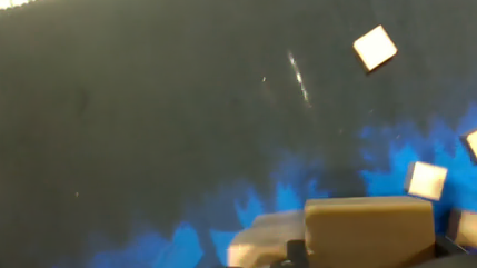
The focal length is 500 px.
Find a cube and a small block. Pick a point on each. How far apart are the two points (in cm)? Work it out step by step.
Cube: pixel (470, 224), depth ≈ 47.8 cm
Small block: pixel (375, 47), depth ≈ 47.9 cm
Difference in the image plane ≈ 19.1 cm
Depth difference = 47.9 − 47.8 = 0.1 cm
Distance = √(difference in the image plane² + depth difference²) = √(19.1² + 0.1²) = 19.1 cm
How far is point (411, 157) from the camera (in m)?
0.507
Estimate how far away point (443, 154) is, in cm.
50.6
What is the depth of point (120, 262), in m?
0.519
